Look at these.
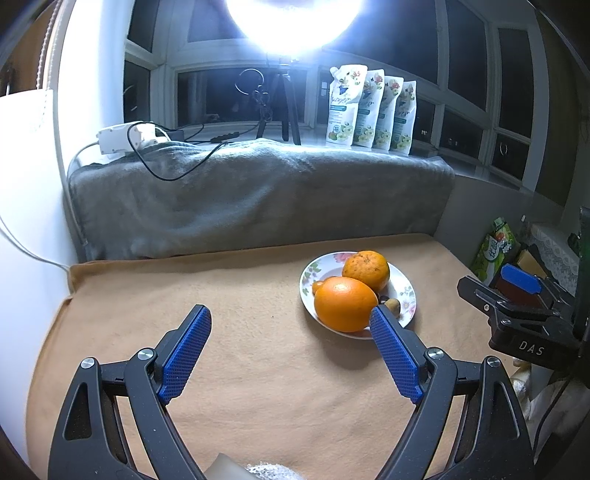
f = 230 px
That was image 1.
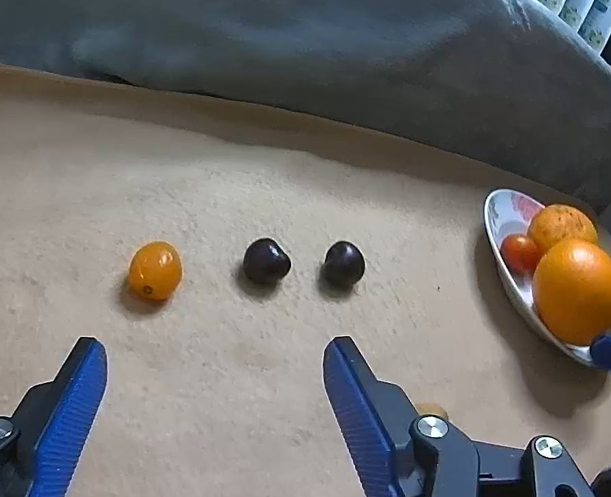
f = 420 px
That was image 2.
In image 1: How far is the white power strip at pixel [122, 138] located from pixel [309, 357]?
about 45.2 cm
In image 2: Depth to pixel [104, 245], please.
about 19.1 cm
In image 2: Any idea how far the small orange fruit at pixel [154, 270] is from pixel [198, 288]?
about 2.9 cm
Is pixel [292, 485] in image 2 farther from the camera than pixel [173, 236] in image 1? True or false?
false
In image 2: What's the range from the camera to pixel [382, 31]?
about 27.2 cm
